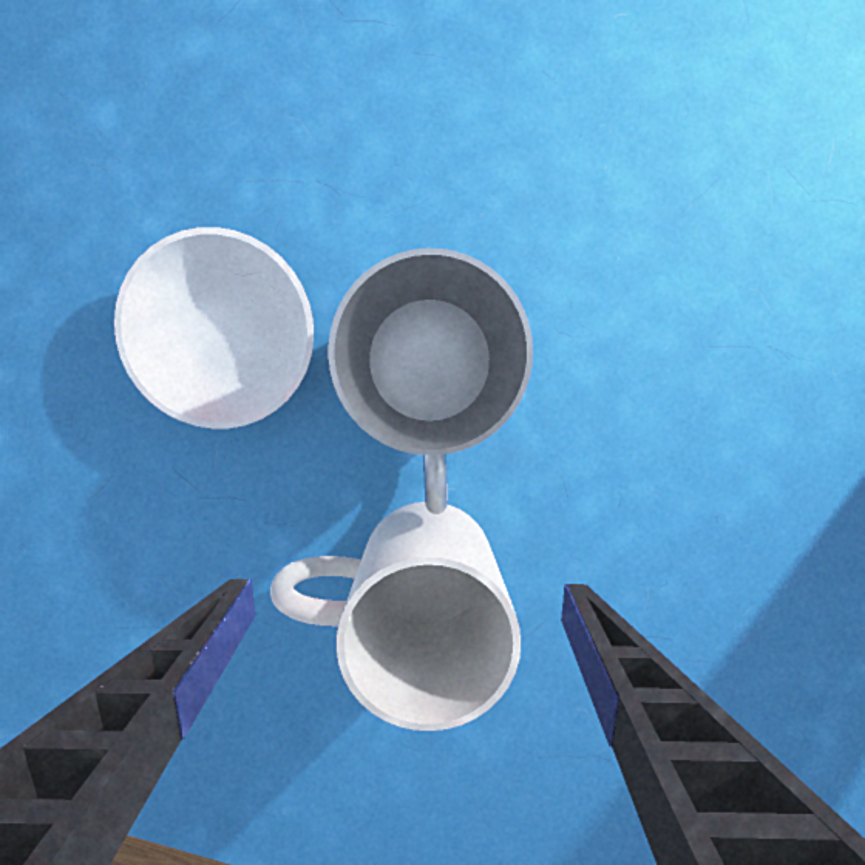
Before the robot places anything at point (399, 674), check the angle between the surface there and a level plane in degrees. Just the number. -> 90
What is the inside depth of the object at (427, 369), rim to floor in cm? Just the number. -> 7
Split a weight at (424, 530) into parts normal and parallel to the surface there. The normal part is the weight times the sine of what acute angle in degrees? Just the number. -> 0
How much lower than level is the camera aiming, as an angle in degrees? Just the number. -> 83
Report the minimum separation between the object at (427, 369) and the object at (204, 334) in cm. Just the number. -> 2
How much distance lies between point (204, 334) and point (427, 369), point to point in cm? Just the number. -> 12
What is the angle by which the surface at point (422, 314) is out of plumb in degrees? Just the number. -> 90
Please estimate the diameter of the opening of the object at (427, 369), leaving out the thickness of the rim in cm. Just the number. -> 7
